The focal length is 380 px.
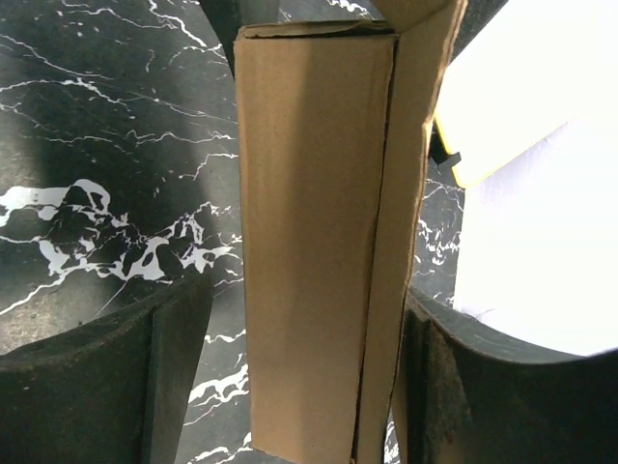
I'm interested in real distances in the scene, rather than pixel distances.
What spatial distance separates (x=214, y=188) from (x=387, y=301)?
0.187 m

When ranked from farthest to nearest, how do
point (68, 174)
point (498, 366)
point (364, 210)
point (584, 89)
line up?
1. point (584, 89)
2. point (68, 174)
3. point (364, 210)
4. point (498, 366)

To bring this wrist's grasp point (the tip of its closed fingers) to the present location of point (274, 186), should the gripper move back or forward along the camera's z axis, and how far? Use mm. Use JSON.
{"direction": "back", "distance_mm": 27}

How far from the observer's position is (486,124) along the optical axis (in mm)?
439

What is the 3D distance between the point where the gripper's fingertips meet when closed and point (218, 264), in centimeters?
13.4

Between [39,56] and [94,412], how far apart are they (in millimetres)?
191

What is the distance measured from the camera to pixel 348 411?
14.1 centimetres

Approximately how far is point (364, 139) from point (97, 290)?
0.606ft

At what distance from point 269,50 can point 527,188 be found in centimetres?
52.1

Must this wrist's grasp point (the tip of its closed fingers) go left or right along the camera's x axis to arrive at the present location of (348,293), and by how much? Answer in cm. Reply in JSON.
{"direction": "right", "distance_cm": 2.1}

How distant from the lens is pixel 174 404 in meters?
0.112

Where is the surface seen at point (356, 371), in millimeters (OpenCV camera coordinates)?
(16, 47, 132)

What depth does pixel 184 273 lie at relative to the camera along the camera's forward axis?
253 millimetres

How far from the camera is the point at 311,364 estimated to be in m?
0.142

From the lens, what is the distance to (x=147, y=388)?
0.307 ft

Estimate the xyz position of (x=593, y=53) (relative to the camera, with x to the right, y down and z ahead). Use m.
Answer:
(0.328, -0.210, 0.435)

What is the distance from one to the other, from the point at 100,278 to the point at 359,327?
16.3 centimetres

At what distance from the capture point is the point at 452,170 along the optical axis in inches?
18.28

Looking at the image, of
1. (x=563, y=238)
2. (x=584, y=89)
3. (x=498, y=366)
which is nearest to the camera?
(x=498, y=366)

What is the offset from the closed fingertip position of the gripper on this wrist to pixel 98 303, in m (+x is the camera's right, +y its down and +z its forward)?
(-0.113, 0.022, 0.067)

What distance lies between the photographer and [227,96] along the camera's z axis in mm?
262

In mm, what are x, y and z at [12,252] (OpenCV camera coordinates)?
(-147, 8, 186)

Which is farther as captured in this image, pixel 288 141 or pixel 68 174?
pixel 68 174

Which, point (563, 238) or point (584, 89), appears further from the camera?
point (563, 238)

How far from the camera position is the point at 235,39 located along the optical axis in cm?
11.8

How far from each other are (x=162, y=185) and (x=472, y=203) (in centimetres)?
47.6

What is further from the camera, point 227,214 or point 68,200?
point 227,214
